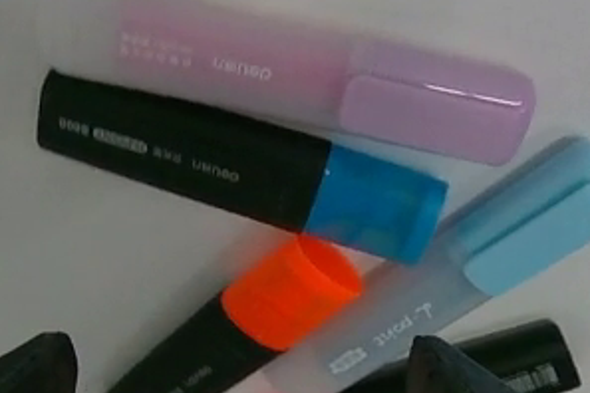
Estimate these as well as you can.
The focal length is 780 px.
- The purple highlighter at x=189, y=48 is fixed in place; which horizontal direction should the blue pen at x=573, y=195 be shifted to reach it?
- left
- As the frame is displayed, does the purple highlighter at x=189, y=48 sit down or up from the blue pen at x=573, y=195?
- up
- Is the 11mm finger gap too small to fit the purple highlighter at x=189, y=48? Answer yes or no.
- yes
